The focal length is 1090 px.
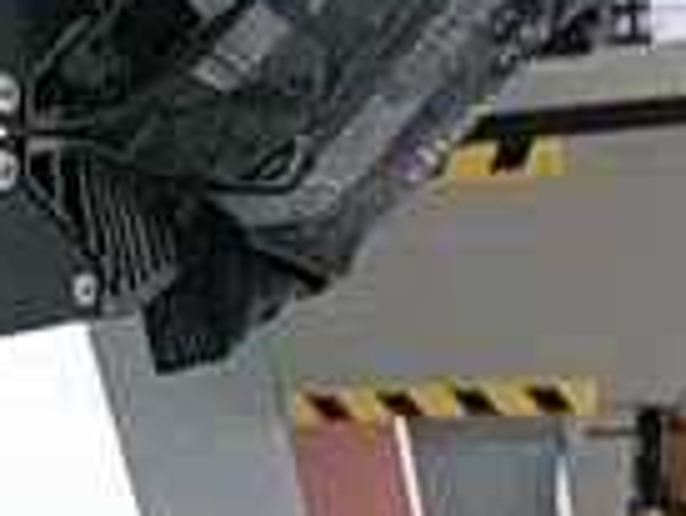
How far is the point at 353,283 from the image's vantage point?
2672 millimetres

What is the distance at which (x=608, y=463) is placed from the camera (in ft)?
26.458

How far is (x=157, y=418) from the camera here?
2295 millimetres

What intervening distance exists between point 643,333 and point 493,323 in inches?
14.13

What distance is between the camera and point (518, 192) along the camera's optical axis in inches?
97.28

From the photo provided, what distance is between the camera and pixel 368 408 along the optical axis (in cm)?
280.1

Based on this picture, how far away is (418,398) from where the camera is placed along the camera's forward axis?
108.29 inches

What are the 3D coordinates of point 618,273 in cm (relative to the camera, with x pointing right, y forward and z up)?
(64.1, 247.9, -3.9)

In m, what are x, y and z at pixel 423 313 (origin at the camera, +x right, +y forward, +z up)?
(0.201, 2.653, -0.130)

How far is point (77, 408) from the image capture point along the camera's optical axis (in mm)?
635

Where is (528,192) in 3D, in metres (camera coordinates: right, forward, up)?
(0.427, 2.464, 0.148)

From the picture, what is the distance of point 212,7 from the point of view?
261.7 centimetres

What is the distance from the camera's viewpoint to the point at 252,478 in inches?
106.79

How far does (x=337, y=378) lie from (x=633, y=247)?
811 millimetres
